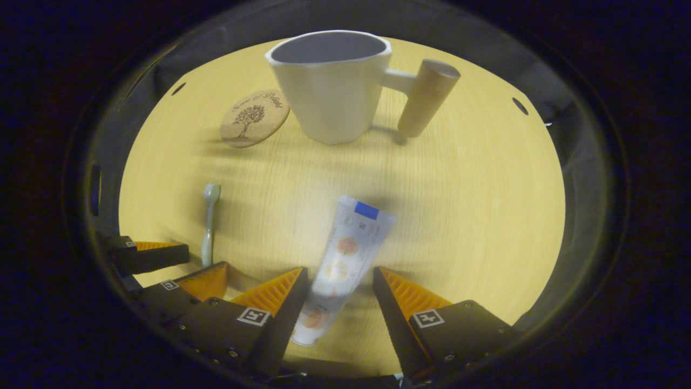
The camera is separated from the toothbrush at pixel x=208, y=222 by 13.9 cm.
Of the white cup at pixel x=329, y=86 and the wooden desktop at pixel x=475, y=216, the one with the larger depth is the wooden desktop.
In camera coordinates, the tilted toothpaste tube at pixel x=340, y=264 has a depth of 13.1 cm.
Straight-line distance, point x=309, y=204 to point x=229, y=260: 10.1 cm.
In this image, the depth of point x=383, y=154 is roughly 14.7 cm.
Point x=453, y=167 lies at roughly 14.6 cm from the camera.
The vector from the white cup at pixel x=329, y=86 to the toothbrush at pixel x=208, y=222 has a length of 16.4 cm.
